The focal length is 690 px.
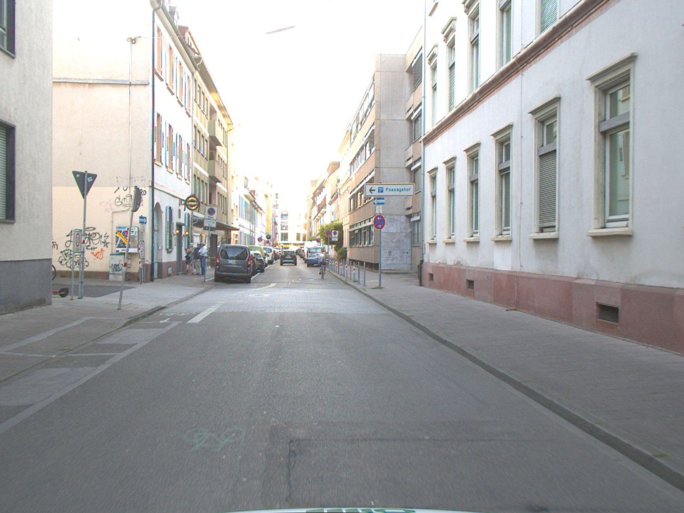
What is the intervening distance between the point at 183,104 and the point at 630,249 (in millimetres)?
29955

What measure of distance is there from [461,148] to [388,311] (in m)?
6.84

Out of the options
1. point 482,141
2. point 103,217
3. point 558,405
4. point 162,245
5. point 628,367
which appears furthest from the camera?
point 162,245

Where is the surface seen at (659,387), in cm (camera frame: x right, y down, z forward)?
(342, 134, 752)

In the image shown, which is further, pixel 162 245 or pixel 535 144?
pixel 162 245

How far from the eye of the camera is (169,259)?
33586mm

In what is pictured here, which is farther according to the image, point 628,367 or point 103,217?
point 103,217

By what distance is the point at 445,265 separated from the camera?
2458 centimetres

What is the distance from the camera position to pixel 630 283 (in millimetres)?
11184

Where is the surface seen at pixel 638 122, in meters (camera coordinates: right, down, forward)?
(4.66, -2.00, 10.98)

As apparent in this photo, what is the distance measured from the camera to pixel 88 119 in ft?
94.7

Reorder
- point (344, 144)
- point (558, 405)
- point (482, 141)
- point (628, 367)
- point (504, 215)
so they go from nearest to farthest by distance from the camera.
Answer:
point (558, 405)
point (628, 367)
point (504, 215)
point (482, 141)
point (344, 144)

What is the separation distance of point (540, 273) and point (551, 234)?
1165mm

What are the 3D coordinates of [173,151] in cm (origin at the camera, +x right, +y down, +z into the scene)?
(-847, -501, 3448)

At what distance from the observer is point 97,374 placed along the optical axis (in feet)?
28.2

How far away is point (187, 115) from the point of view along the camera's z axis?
39.0 metres

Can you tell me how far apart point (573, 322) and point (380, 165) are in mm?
33875

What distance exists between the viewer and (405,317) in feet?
53.9

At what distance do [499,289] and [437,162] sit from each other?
9209 millimetres

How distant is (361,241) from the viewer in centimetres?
5652

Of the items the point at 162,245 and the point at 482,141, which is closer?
the point at 482,141

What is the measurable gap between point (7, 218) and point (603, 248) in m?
12.2

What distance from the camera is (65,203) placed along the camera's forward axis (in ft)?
94.5
